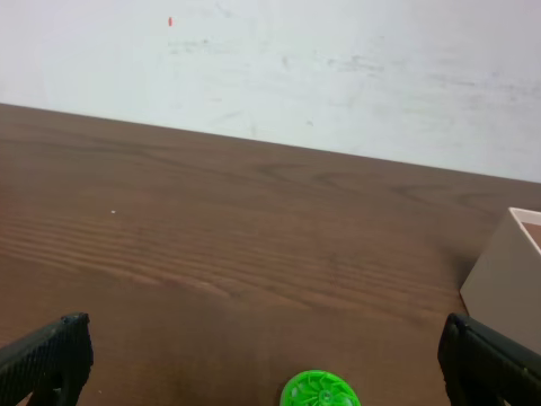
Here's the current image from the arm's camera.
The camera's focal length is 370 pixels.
Need depth of the spot at pixel [179, 314] from the camera. Measure in mm.
=> About 299 millimetres.
I need the depth offset of the spot at pixel [375, 45] relative to the spot at pixel [285, 379], please. Measure in mm.
=> By about 256 millimetres.
How far is the spot at pixel [123, 201] from where the picture was taken? Measure in mm.
=> The camera is 420 millimetres from the spot at pixel [123, 201].
How far from the camera would you say the spot at pixel [102, 178] is? Measure in mm.
=> Depth: 456 millimetres.
Give the depth of the spot at pixel [268, 125] relative to the camera. Measure in mm.
=> It's roughly 597 millimetres from the lens.
How far from the spot at pixel [268, 125] is the spot at pixel [489, 334]? Measure in mm.
=> Roughly 543 millimetres in a straight line.
